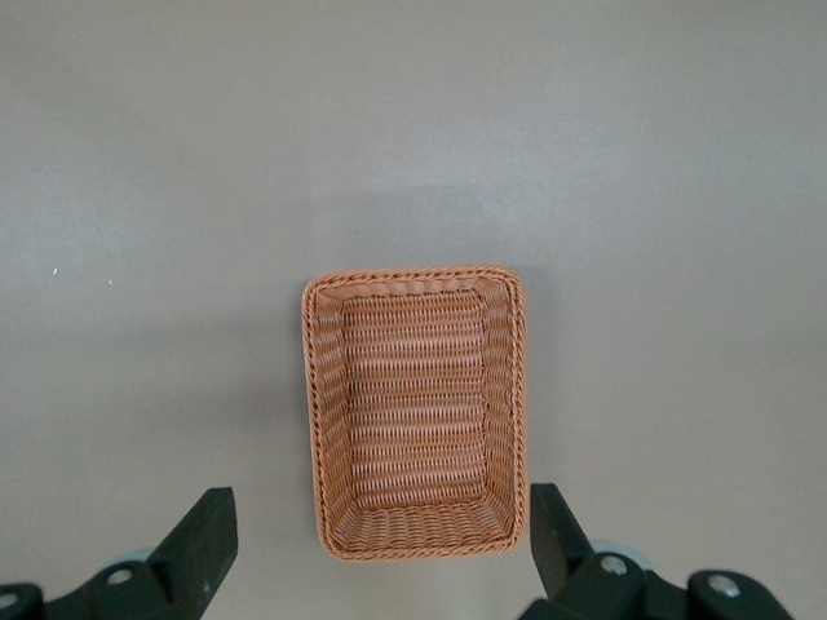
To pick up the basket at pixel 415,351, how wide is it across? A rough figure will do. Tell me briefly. The basket at pixel 415,351: about 24 cm.
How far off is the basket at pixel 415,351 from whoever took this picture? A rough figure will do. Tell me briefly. I'd estimate 61 cm.
